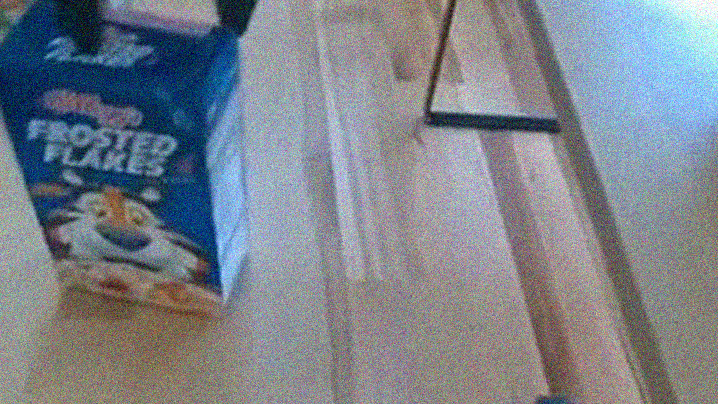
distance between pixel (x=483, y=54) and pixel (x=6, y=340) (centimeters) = 33
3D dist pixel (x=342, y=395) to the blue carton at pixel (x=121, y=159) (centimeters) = 13
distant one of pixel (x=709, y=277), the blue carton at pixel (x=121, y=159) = blue carton at pixel (x=121, y=159)
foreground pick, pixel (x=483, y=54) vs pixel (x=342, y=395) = pixel (x=342, y=395)
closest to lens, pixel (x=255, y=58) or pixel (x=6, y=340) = pixel (x=6, y=340)
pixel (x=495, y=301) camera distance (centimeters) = 38
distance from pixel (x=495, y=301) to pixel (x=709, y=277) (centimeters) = 18
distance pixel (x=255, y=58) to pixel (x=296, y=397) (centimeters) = 23
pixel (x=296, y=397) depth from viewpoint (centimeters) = 33
